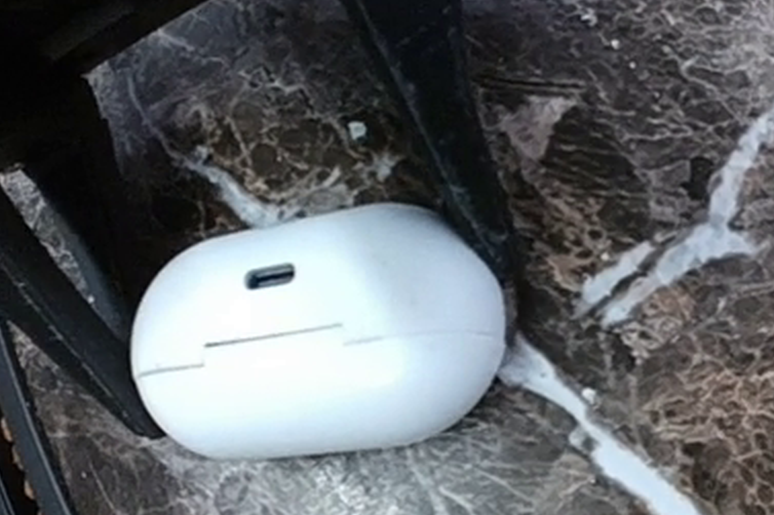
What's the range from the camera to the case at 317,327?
approx. 0.102 m
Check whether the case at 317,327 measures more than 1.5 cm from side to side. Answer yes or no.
yes
